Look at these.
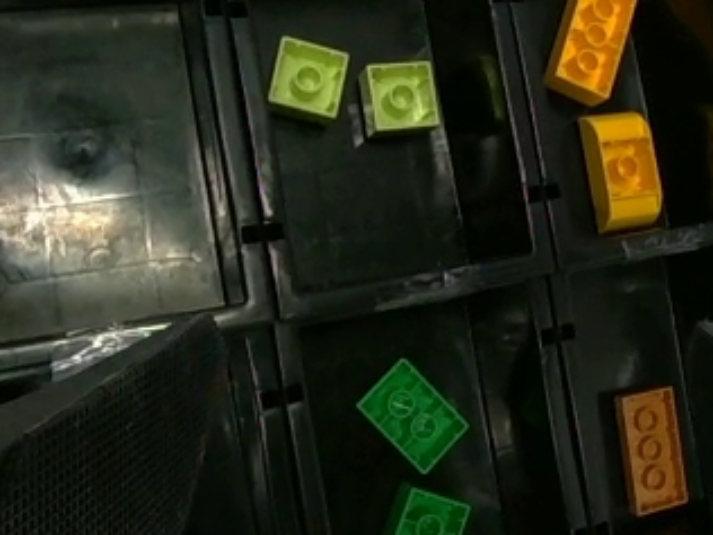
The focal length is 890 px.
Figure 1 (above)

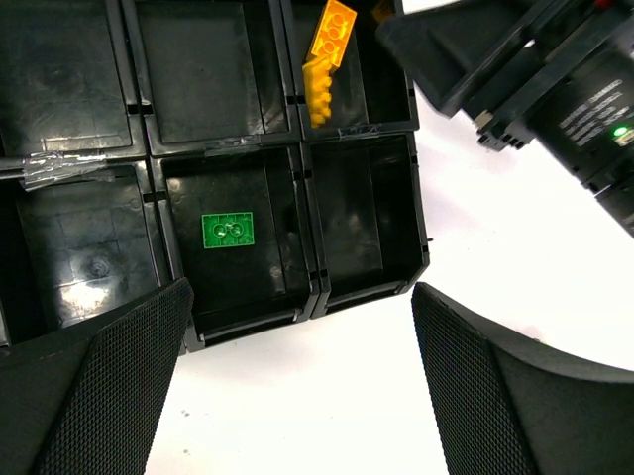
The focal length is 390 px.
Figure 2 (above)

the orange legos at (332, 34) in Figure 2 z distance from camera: 399 mm
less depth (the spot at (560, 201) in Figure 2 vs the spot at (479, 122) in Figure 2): The spot at (479, 122) in Figure 2
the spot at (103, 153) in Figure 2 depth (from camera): 270 mm
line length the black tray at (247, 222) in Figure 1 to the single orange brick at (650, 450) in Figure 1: 257 mm
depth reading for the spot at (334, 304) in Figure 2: 393 mm
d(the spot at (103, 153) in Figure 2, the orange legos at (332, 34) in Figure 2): 260 mm
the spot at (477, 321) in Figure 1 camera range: 439 mm
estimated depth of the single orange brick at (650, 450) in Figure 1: 460 mm
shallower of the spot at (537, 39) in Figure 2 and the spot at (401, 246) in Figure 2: The spot at (537, 39) in Figure 2
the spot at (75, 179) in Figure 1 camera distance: 408 mm
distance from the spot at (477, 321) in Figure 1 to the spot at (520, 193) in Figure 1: 86 mm
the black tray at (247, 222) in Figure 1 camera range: 345 mm
